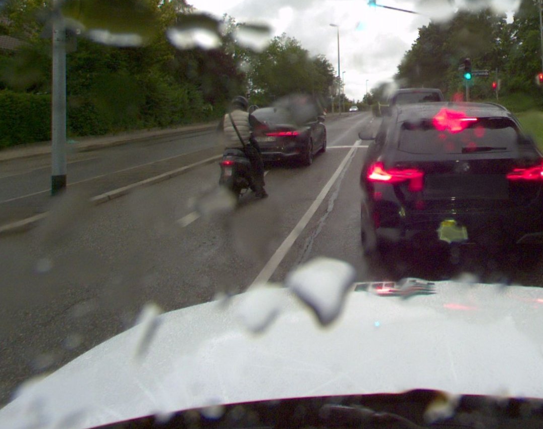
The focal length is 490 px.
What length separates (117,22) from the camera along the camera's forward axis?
27.1 metres

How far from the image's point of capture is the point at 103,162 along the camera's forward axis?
15.4 m

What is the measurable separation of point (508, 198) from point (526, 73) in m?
46.6

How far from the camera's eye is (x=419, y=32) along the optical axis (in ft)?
217

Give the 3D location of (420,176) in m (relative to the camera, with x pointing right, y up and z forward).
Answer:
(1.30, 0.30, 4.16)

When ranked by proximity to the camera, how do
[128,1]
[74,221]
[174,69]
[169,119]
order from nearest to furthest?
[74,221]
[128,1]
[169,119]
[174,69]

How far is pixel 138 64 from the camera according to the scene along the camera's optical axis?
30341mm

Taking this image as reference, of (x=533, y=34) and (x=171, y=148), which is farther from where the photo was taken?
(x=533, y=34)

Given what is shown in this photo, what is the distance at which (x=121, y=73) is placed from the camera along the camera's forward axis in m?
27.9

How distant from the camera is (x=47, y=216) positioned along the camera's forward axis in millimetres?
7680

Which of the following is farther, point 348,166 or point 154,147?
point 154,147

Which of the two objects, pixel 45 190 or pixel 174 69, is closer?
pixel 45 190

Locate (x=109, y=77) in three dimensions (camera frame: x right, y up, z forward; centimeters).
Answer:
(-820, 721, 2741)

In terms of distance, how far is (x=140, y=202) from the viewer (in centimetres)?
875

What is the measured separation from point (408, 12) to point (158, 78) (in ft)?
64.3

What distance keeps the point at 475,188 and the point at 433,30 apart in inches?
2507

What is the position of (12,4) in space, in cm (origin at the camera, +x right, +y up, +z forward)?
(-1240, 1033, 2599)

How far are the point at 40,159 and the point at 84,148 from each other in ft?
13.3

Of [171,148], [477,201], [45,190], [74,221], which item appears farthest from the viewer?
[171,148]

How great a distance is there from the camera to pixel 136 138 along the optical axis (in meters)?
26.4

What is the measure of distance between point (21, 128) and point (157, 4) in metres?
11.8

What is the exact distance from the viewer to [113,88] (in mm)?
27899

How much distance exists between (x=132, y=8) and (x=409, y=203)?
26.4m
